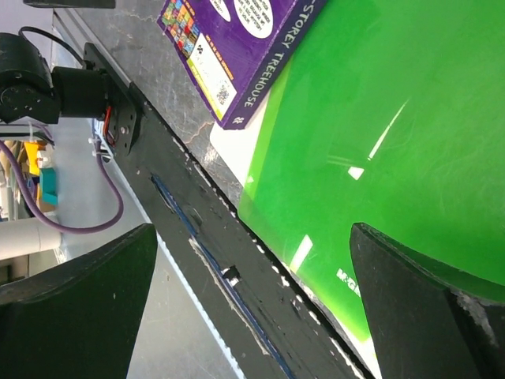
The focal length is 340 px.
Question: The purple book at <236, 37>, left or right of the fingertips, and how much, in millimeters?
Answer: Left: 12 mm

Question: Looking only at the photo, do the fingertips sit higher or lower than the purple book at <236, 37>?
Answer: Lower

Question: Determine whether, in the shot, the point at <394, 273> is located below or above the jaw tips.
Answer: Below

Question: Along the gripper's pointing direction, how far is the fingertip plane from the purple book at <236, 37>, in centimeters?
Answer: 14.3 cm

